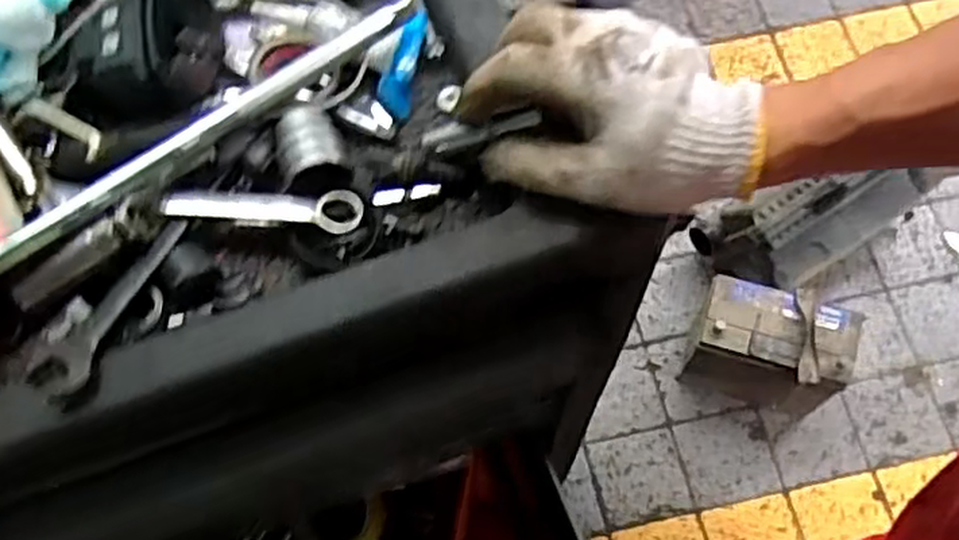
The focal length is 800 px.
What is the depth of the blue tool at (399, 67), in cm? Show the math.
Opposite edges: (420, 10), (396, 123)
Actual size across the line of sight ≈ 7.3 cm
Size in pixels = √((420 − 396)² + (123 − 10)²) = 116 px
Depth = focal length × actual size / size in pixels = 800 × 7.3 / 116 = 50.3 cm
